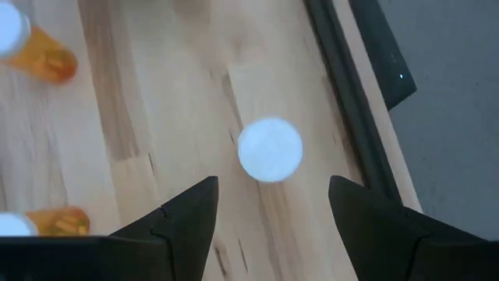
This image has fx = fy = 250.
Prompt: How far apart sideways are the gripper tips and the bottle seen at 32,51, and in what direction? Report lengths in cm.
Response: I'd say 18.6 centimeters to the left.

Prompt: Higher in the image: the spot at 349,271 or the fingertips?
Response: In the image, the fingertips appear higher than the spot at 349,271.

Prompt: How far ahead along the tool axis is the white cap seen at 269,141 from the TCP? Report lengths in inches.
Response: 2.7 inches ahead.

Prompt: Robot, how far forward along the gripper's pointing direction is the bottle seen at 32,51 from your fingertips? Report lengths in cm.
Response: 11.7 centimeters.

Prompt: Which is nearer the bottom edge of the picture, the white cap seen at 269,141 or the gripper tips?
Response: The gripper tips are closer to the bottom edge than the white cap seen at 269,141.

